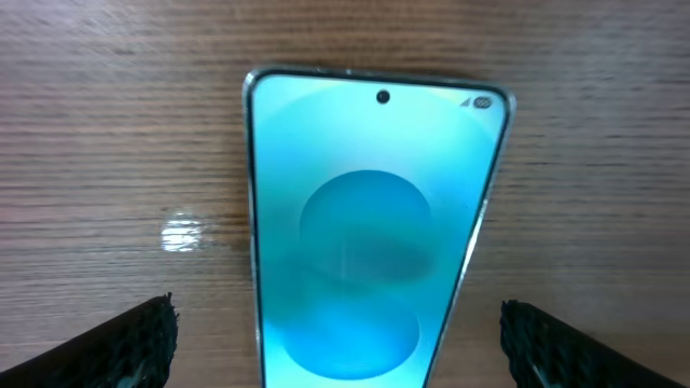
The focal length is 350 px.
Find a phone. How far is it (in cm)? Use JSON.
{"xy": [374, 144], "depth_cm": 9.5}
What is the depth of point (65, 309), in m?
0.123
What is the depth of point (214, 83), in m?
0.091
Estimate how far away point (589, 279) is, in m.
0.133
